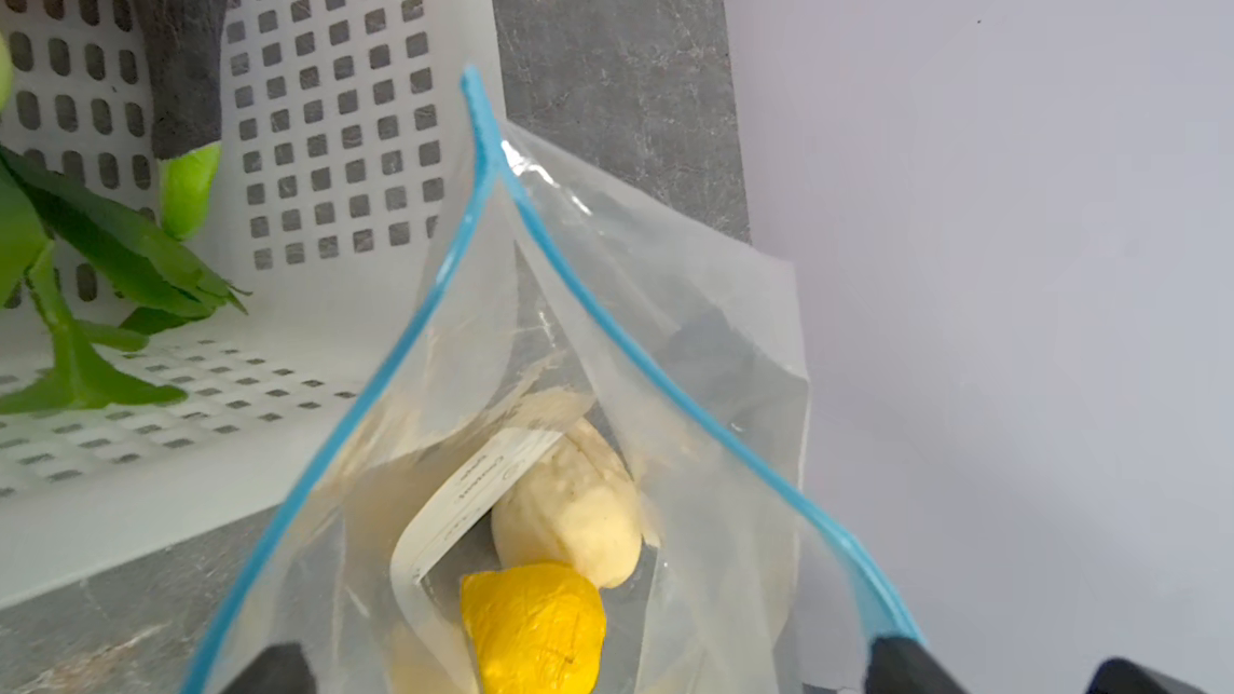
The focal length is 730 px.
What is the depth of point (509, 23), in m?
0.398
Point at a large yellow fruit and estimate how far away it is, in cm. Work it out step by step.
Location: (531, 609)
Edge pixels: (475, 655), (604, 632)
Size in the image = sqrt((604 - 475)**2 + (655 - 632)**2) = 131 px
Physical size ~ 5.1 cm
Distance from the camera = focal length * physical size / size in the image = 730 * 5.1 / 131 = 28.4 cm
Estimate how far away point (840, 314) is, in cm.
64.7
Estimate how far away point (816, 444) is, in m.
0.665
